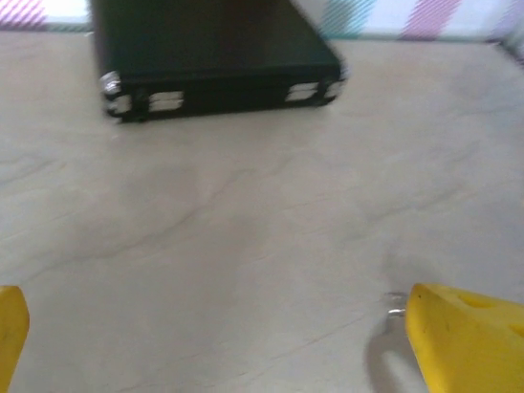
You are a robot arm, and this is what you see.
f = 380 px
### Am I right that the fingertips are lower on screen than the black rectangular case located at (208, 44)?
yes

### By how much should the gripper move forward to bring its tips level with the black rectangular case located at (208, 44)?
38.8 centimeters

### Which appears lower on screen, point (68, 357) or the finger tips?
point (68, 357)

